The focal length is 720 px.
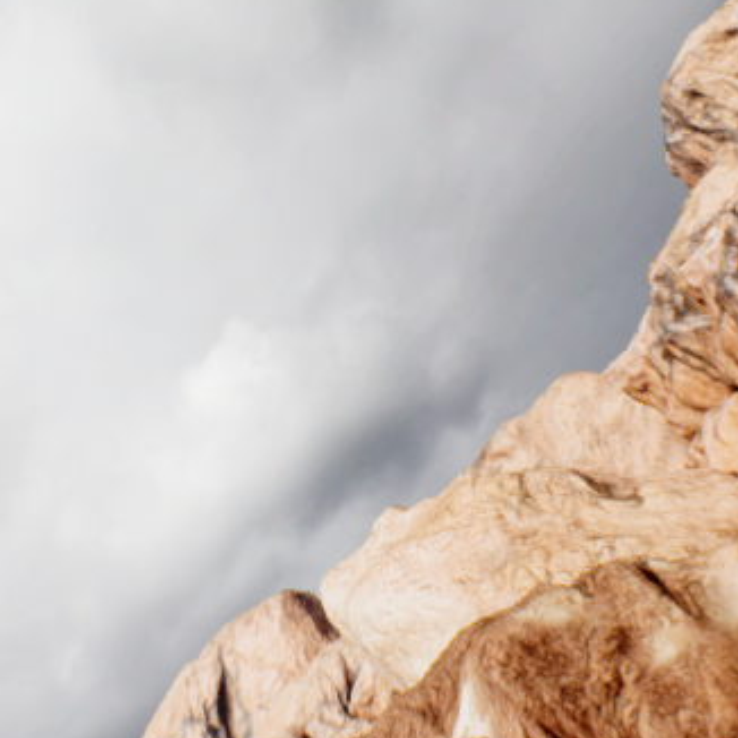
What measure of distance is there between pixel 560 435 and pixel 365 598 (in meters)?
49.2

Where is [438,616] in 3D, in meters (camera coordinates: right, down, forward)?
(2.86, 10.54, 35.26)

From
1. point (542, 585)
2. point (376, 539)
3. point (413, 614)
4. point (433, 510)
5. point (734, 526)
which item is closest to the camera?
point (542, 585)

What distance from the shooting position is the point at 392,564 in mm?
38107

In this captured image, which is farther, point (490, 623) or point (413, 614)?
point (413, 614)

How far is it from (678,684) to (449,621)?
1253 cm

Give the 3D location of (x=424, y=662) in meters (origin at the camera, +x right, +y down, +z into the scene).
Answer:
(2.22, 12.46, 35.37)

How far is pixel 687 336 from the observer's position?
57.7 m

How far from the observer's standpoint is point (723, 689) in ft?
77.9

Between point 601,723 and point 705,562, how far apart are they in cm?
734

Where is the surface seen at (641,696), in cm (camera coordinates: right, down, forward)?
(767, 898, 2364)

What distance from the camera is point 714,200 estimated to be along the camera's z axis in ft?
182

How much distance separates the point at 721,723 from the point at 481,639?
6656mm

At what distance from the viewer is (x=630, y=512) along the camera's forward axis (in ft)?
113

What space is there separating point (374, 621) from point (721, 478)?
17.6 metres

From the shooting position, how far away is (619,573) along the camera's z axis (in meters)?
26.8

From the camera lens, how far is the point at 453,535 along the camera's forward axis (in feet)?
121

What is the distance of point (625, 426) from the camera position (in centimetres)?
7048

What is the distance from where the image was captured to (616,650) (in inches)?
989

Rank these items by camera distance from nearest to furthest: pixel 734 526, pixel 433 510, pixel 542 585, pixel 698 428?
pixel 542 585 → pixel 734 526 → pixel 433 510 → pixel 698 428

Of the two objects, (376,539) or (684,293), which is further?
(684,293)

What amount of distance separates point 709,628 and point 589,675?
13.8ft

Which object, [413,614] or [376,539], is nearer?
[413,614]
